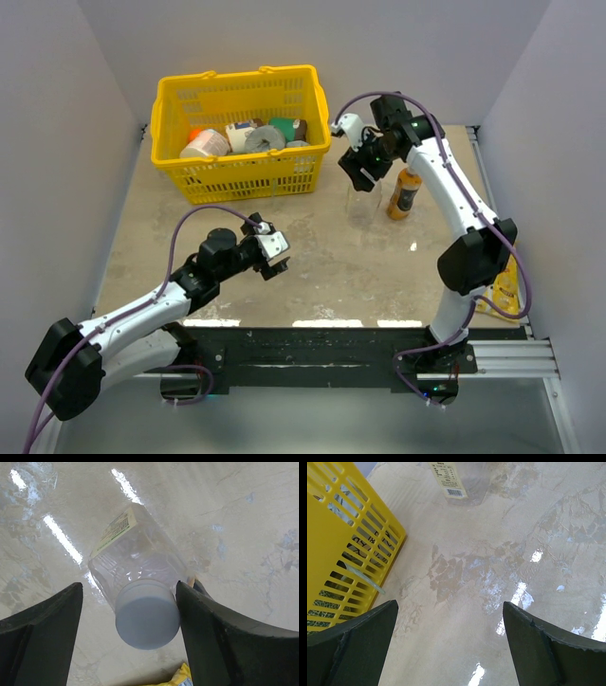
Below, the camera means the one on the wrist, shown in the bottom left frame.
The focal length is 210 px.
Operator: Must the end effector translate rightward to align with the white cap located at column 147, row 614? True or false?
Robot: True
